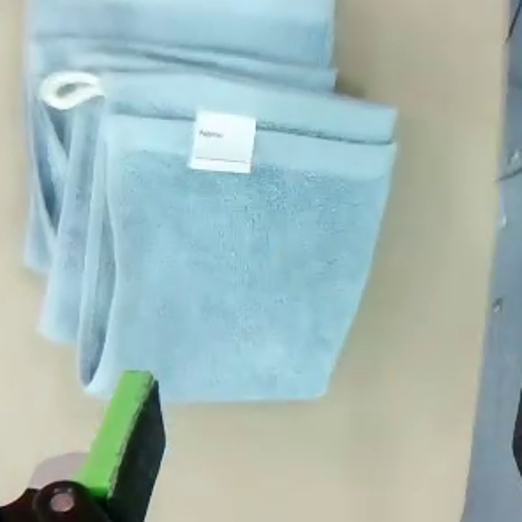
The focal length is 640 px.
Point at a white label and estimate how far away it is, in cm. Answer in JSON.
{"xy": [221, 141], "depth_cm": 34.3}
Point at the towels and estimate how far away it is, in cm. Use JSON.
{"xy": [203, 203], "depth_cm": 34.8}
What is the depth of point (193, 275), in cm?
35.2
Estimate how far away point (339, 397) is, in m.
0.418
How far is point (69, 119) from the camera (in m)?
0.336
